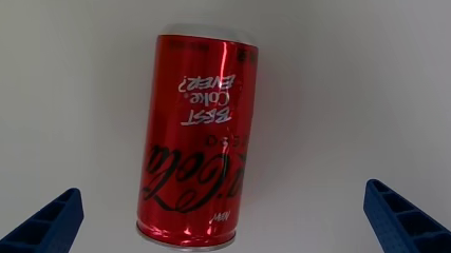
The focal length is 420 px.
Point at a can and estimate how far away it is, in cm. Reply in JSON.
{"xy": [195, 144], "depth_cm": 19.0}
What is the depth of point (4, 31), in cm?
26.7
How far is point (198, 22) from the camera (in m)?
0.245
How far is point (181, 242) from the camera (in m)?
0.190
